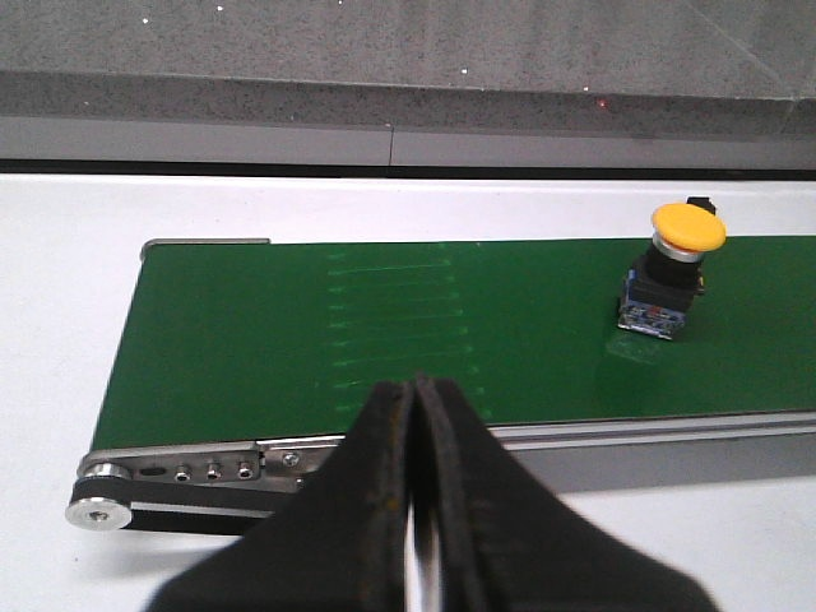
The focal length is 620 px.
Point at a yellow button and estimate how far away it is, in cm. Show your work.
Pixel: (686, 226)
Edges: (654, 226), (724, 226)
Size in the image = 724 − 654 = 70 px
Real size ≈ 3.7 cm
Depth = focal length × real size ÷ size in the image = 620 × 3.7 ÷ 70 = 32.8 cm
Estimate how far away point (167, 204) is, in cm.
54.1
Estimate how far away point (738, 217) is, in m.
0.601
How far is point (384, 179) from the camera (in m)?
0.602
